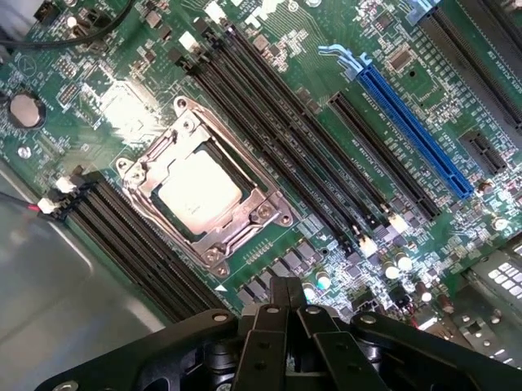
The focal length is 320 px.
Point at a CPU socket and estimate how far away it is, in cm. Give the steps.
Location: (196, 183)
Opposite edges: (154, 142), (252, 236)
Size in pixels = sqrt((252 - 154)**2 + (236 - 142)**2) = 136 px
Real size ~ 8.3 cm
Distance from the camera = focal length * real size / size in pixels = 320 * 8.3 / 136 = 19.5 cm
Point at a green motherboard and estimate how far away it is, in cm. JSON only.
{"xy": [108, 98], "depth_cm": 19.7}
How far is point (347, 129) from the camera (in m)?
0.18
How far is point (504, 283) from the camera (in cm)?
16.7
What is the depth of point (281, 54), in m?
0.18
